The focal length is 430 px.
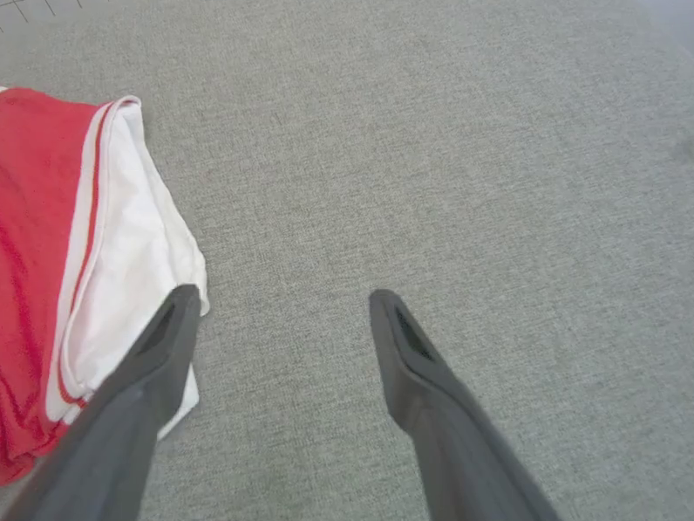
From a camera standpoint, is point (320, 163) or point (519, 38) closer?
point (320, 163)

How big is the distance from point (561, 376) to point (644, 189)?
0.339 ft

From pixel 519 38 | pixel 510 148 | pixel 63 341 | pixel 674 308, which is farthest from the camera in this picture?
pixel 519 38

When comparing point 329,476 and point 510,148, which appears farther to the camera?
point 510,148

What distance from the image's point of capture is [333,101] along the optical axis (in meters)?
0.226

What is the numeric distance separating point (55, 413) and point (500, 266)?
7.24 inches

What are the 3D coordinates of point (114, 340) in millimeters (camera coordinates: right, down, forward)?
(-86, 30, 149)

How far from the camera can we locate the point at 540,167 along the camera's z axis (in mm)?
220

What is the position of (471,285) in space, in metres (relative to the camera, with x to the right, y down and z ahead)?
(0.050, 0.010, 0.190)

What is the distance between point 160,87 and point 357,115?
11.0 centimetres

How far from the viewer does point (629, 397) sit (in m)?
0.180

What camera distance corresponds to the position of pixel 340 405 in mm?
162

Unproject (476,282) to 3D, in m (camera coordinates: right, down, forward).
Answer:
(0.053, 0.009, 0.191)

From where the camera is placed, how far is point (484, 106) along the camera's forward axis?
0.233 m

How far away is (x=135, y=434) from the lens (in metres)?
0.066

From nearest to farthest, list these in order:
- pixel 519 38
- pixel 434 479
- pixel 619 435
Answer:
pixel 434 479 < pixel 619 435 < pixel 519 38

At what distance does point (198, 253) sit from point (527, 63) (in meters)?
0.204

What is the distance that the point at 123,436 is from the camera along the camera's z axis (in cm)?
6.4

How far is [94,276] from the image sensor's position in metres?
0.160

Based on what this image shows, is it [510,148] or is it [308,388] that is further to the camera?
[510,148]

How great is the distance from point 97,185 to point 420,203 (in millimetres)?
147

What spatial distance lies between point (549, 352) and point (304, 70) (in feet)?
0.592

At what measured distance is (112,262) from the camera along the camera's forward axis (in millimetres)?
164
